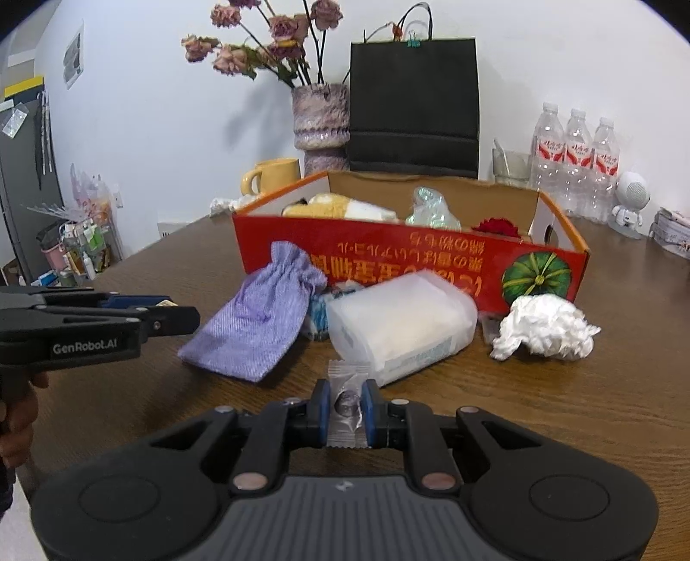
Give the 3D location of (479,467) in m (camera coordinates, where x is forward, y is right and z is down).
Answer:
(0.066, 0.032, 0.037)

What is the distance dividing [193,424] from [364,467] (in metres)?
0.107

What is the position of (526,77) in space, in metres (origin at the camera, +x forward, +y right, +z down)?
(0.442, 0.367, -0.475)

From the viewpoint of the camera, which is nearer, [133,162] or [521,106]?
[521,106]

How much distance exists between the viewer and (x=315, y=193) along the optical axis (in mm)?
448

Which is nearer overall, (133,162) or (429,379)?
(429,379)

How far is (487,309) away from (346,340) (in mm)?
131

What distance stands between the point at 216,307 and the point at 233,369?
113 millimetres

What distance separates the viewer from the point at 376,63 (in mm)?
479

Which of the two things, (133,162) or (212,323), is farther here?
(133,162)

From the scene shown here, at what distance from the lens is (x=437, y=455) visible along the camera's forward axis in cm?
6.6

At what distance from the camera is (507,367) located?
0.675ft

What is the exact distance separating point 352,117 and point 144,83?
3.296 ft

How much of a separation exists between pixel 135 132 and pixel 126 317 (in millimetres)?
1397

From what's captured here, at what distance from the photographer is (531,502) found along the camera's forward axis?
0.044 metres

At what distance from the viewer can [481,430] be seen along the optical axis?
0.248ft

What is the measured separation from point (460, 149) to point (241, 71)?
1.521ft

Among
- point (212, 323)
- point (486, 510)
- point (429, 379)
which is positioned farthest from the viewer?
point (212, 323)

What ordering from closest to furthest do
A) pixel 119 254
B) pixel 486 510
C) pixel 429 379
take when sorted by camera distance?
pixel 486 510 → pixel 429 379 → pixel 119 254

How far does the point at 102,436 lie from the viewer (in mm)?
165

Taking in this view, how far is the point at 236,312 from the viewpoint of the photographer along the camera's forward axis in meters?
0.250

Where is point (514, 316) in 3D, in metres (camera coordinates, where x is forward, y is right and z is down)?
(0.201, 0.117, 0.003)

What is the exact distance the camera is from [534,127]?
499 mm
